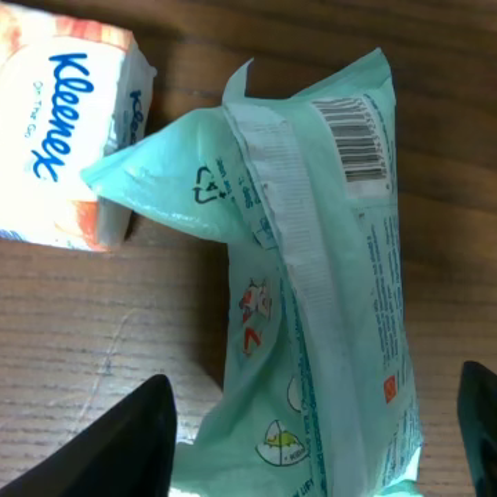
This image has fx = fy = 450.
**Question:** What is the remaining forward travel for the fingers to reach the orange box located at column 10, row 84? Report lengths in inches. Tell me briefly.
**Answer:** Looks like 1.2 in.

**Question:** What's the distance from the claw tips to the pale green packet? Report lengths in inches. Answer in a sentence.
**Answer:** I estimate 2.0 in.

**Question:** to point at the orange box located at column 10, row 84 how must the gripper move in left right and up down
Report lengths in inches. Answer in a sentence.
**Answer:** That's 2.5 in to the left and 2.5 in up.

